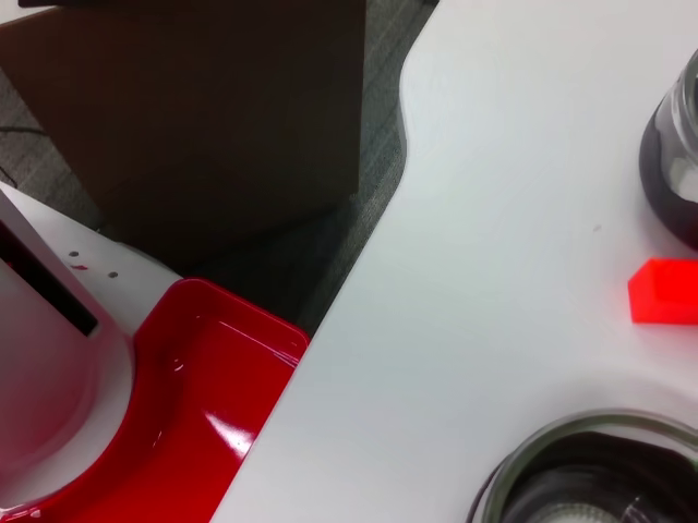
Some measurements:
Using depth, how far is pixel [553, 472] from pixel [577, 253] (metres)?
0.080 m

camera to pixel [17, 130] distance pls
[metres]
1.195 m

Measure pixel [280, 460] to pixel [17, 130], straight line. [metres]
1.184 m

